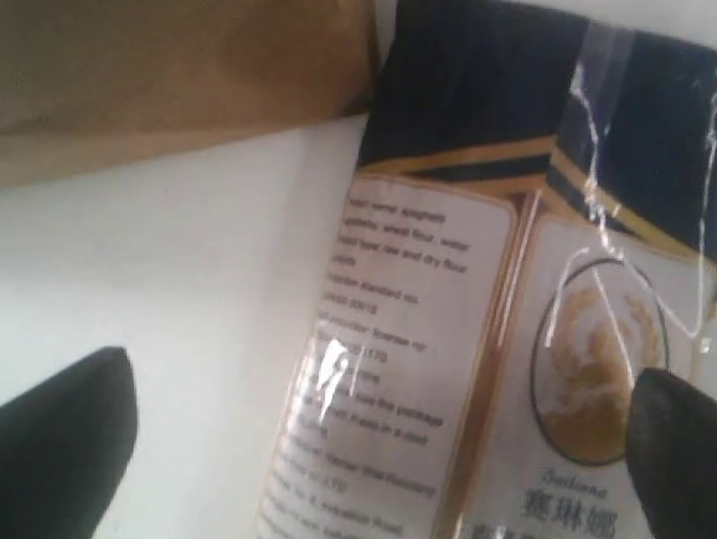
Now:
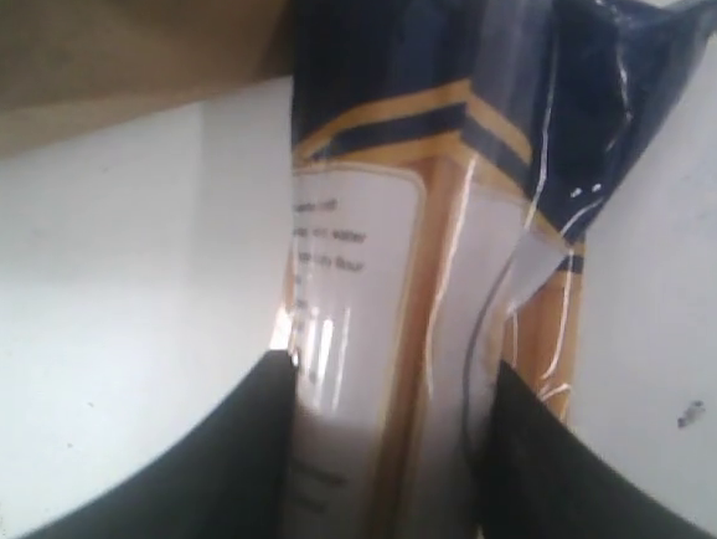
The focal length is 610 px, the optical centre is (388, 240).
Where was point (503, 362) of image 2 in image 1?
moved
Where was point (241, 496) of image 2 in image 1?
on the gripper
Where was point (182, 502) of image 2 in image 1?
on the gripper
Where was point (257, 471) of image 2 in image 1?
on the gripper
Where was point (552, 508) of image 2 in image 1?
on the gripper
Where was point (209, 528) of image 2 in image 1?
on the gripper
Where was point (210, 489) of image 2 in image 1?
on the gripper
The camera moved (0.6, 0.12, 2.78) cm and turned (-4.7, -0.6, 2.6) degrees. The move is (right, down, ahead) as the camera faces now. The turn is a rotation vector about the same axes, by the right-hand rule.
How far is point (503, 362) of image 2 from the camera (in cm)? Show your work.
In image 1: it moved, so can't triangulate
Depth by eye ≈ 10.9 cm
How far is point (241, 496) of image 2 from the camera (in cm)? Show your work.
In image 1: it moves with the camera, so can't triangulate
Depth by eye ≈ 7.6 cm
